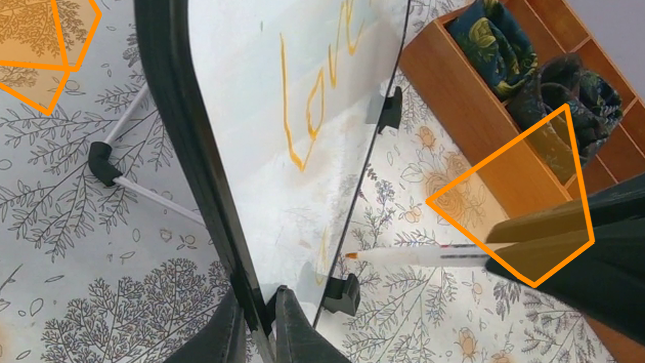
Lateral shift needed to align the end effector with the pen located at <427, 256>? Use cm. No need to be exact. right: 7 centimetres
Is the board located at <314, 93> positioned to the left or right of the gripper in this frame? right
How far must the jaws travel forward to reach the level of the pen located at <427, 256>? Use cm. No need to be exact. ~4 centimetres
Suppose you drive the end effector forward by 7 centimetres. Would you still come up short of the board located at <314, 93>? no
